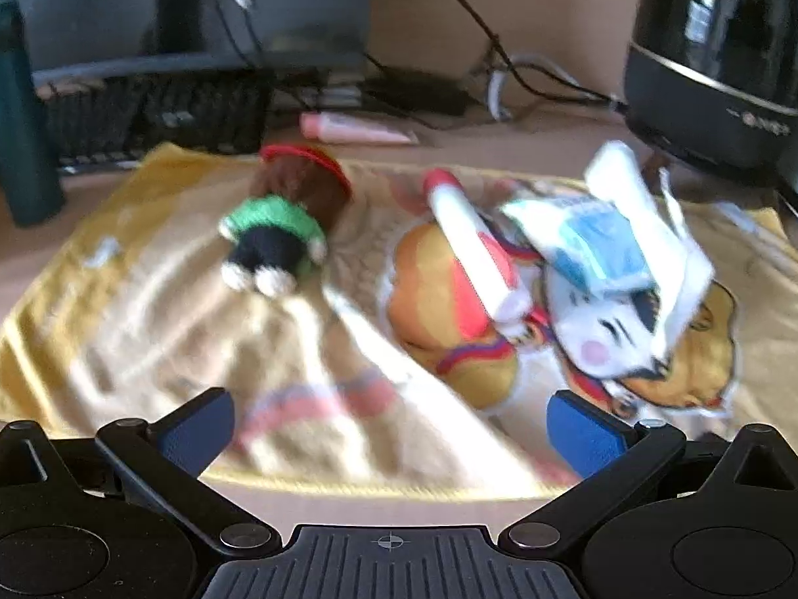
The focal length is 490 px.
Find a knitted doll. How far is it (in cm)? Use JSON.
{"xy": [302, 191], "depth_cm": 33.8}
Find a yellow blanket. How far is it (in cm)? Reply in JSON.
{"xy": [356, 384], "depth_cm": 27.6}
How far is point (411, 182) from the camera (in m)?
0.442
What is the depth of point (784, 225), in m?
0.435
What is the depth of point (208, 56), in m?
0.454
